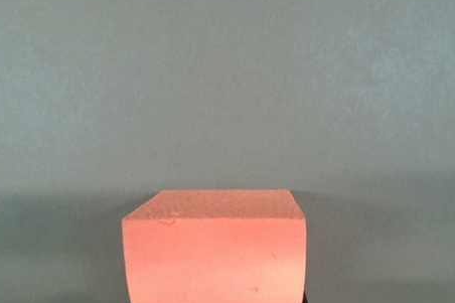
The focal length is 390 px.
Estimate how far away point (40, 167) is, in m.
0.20
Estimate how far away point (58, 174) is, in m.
0.20
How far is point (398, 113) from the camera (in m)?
0.20
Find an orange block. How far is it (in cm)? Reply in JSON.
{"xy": [215, 258], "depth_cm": 12.3}
